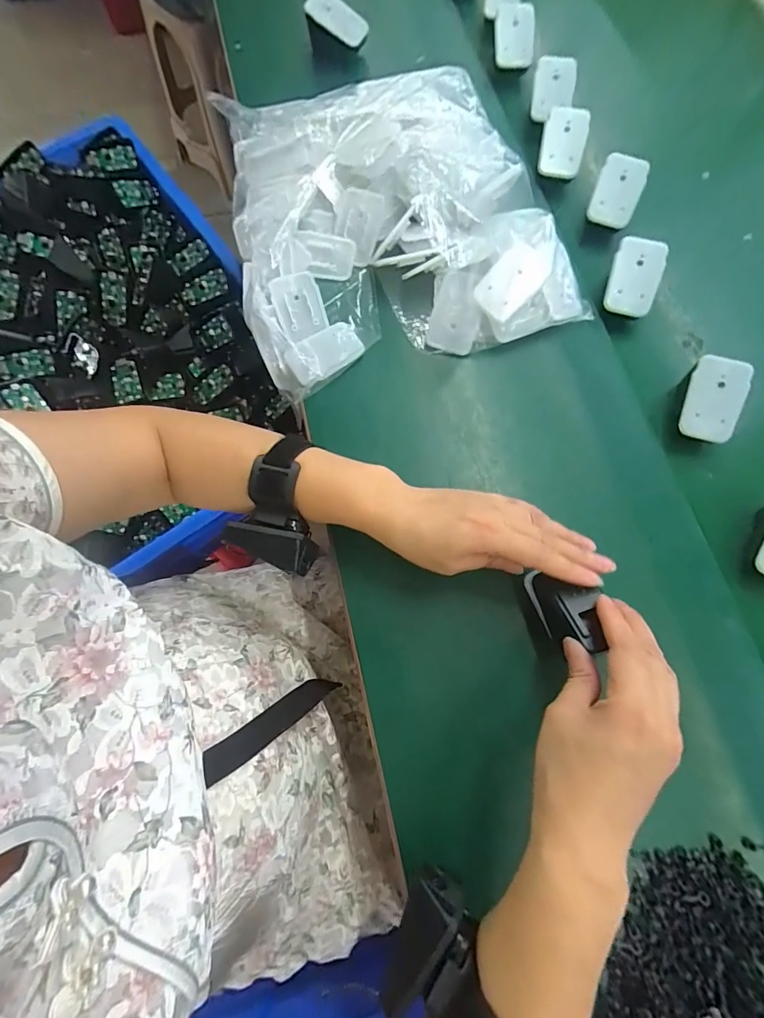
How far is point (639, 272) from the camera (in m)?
0.388
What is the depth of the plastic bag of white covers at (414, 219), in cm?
41.4
